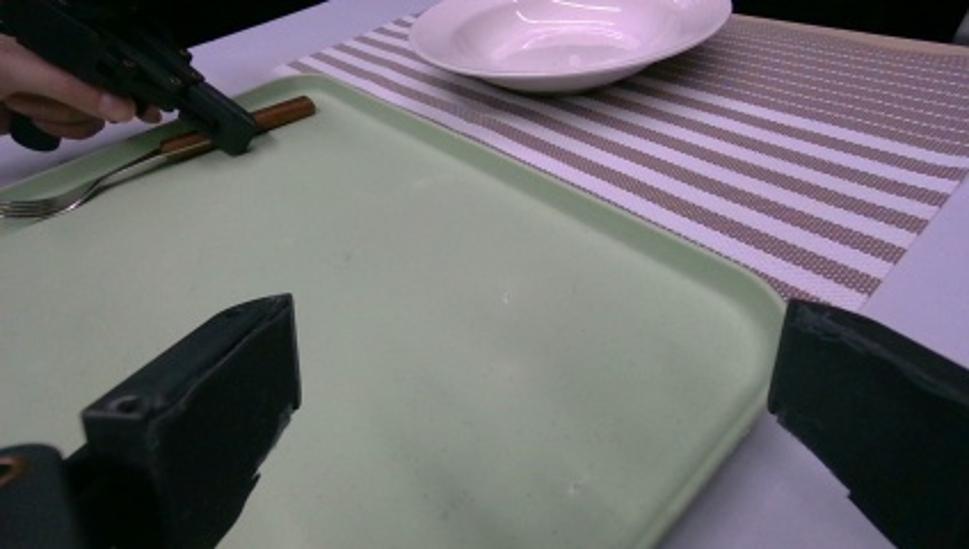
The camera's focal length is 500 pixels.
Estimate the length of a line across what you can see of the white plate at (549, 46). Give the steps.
Real size ≈ 16.9 cm
Opposite edges: (412, 46), (691, 46)
Size in the image = 691 − 412 = 279 px
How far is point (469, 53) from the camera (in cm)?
35.1
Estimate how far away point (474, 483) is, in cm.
14.5
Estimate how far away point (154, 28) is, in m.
0.304
